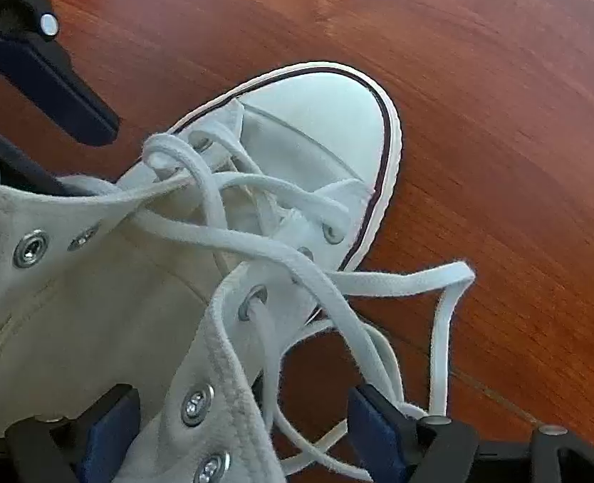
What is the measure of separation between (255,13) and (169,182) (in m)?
0.185

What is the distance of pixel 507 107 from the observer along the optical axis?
0.963ft

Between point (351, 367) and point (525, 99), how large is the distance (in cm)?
20.5

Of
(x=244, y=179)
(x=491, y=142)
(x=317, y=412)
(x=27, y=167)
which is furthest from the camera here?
(x=491, y=142)

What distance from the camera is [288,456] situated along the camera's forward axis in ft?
0.616

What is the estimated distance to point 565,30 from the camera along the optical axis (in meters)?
0.352

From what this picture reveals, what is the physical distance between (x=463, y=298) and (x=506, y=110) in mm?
127

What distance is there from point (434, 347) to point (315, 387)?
0.054m

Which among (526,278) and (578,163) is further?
(578,163)

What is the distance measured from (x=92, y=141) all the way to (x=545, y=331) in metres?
0.217

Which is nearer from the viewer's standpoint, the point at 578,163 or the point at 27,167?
the point at 27,167

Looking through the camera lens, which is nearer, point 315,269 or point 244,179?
point 315,269

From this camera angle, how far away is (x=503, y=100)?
29.5 centimetres

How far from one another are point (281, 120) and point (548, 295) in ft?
0.520

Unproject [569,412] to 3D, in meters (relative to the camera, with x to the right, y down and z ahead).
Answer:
(0.133, 0.079, 0.224)

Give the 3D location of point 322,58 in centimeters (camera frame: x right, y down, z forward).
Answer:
(1.5, -9.7, 27.3)

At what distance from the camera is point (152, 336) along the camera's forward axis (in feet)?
0.411

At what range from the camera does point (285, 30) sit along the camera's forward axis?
0.276 meters

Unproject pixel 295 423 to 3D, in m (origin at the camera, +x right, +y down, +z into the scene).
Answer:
(0.000, 0.068, 0.193)

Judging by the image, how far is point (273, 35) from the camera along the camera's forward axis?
0.273 metres

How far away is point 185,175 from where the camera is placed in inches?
5.40

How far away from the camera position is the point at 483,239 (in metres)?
0.250

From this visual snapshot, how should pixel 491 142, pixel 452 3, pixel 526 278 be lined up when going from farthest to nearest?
pixel 452 3 > pixel 491 142 > pixel 526 278
